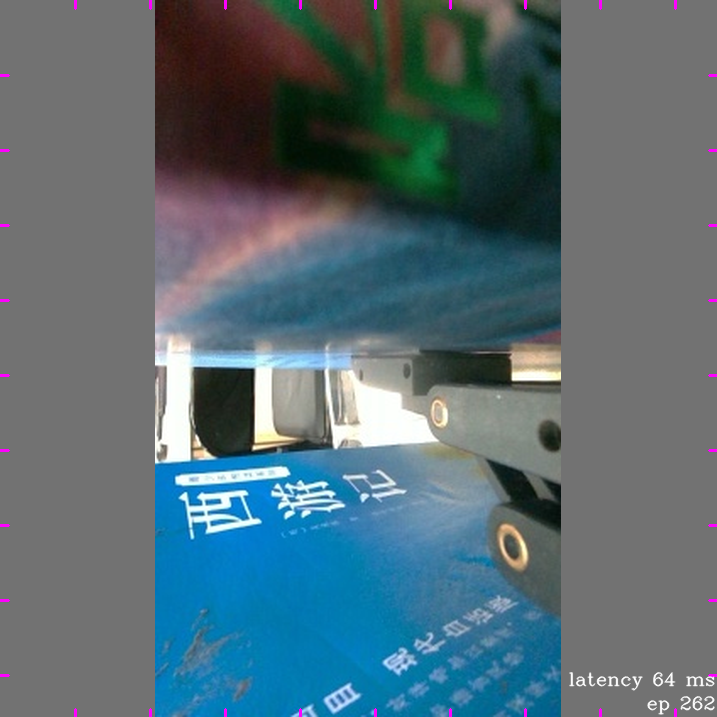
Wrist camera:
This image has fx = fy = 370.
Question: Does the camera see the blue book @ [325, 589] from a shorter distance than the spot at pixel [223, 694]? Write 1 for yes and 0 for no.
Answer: 0

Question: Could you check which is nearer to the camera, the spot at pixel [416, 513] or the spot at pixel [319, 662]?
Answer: spot at pixel [319, 662]

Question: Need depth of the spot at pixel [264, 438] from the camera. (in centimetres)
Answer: 129.3

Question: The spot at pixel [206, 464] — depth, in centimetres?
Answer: 15.8

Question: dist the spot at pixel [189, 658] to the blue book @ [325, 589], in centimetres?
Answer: 3.4

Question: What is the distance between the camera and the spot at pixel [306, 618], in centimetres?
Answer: 8.7

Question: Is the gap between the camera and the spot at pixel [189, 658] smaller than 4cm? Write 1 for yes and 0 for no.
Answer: 0

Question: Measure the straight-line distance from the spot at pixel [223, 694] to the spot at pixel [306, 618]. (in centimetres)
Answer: 2.3

